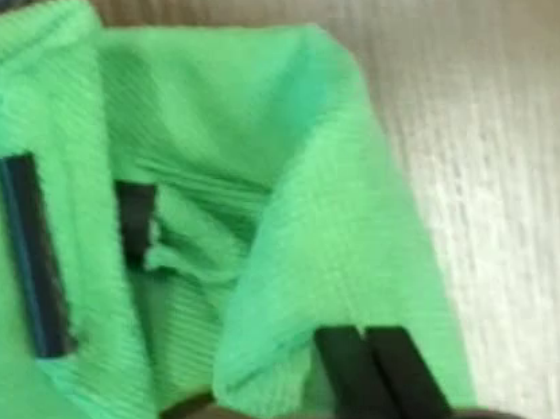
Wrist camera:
Q: What is the distance between the camera and the spot at (x=177, y=391) (cm)?
A: 24.7
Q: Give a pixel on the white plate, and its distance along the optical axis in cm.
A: not visible
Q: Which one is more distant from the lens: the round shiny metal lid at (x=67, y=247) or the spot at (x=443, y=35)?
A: not in the image
Q: Is it the spot at (x=529, y=81) or the spot at (x=240, y=136) that's farther from the camera?
A: spot at (x=529, y=81)
Q: Estimate the distance between the camera and the folded green cloth at (x=84, y=247). Measure in cm.
A: 22.9
